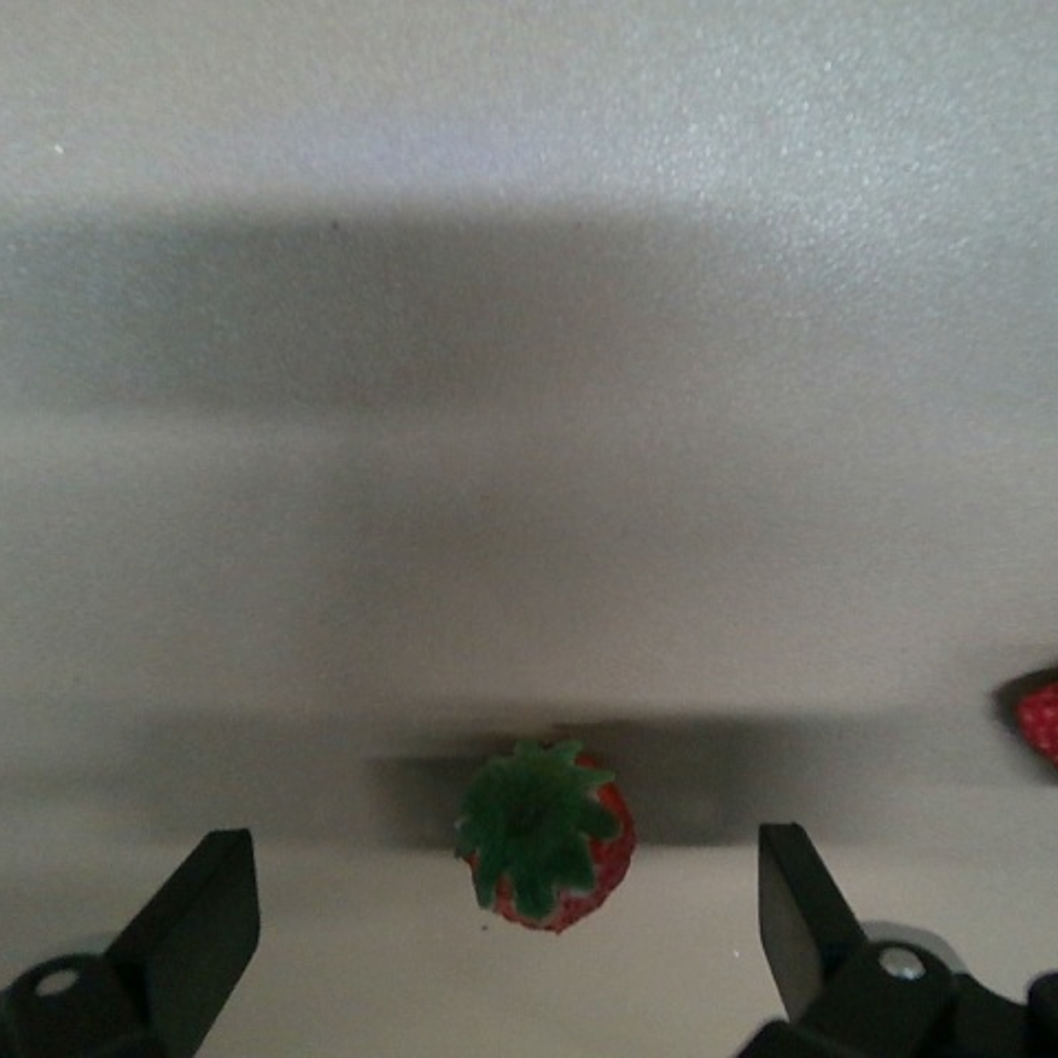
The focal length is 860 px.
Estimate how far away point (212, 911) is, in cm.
13.1
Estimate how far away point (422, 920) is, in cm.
18.0
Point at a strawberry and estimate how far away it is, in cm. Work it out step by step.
Position in the image: (547, 838)
Opposite edges: (509, 757), (581, 918)
Apparent size = √((581 − 509)² + (918 − 757)²) = 176 px
True size ≈ 3.0 cm
Distance from the camera = focal length × true size ÷ apparent size = 860 × 3.0 ÷ 176 = 14.7 cm
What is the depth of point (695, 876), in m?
0.17
